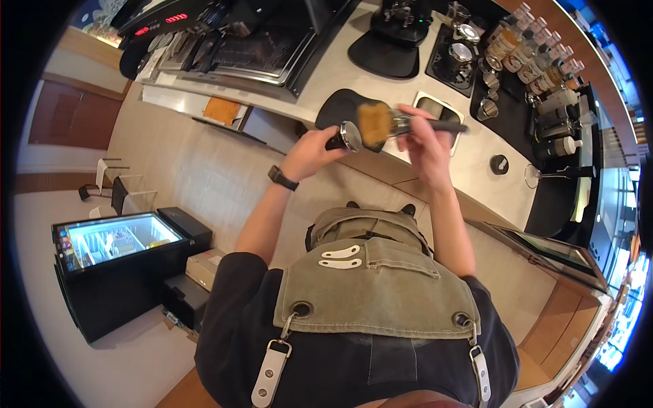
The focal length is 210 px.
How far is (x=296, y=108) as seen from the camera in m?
0.578

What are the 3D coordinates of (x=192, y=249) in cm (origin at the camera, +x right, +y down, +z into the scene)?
(-106.4, 32.7, 128.3)

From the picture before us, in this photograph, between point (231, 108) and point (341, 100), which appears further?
point (341, 100)

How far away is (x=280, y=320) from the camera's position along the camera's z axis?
0.191 m

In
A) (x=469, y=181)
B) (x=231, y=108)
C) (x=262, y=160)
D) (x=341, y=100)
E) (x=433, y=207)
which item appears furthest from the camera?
(x=262, y=160)

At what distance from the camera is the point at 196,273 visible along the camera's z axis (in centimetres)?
115.3

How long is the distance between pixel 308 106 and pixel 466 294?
59.7 centimetres

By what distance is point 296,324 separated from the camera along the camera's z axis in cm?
18.4

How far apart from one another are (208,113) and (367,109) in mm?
753

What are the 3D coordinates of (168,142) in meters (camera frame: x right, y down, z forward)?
(-1.633, -0.621, 1.492)

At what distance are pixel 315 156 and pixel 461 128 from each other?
0.471m

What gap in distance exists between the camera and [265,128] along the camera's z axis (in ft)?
2.910

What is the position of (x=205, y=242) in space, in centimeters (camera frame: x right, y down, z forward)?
(-105.9, 29.7, 145.3)

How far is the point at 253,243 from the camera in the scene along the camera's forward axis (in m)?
0.363

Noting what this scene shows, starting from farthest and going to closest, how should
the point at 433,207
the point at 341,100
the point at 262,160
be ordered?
1. the point at 262,160
2. the point at 341,100
3. the point at 433,207

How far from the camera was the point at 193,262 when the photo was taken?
120.7 centimetres

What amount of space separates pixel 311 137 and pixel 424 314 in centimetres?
33.4

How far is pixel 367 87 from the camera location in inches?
21.70

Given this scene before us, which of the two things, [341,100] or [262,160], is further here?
[262,160]

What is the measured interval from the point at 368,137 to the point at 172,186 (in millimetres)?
2087

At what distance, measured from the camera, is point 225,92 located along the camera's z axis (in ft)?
1.972

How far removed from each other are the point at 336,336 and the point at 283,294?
7.9 cm
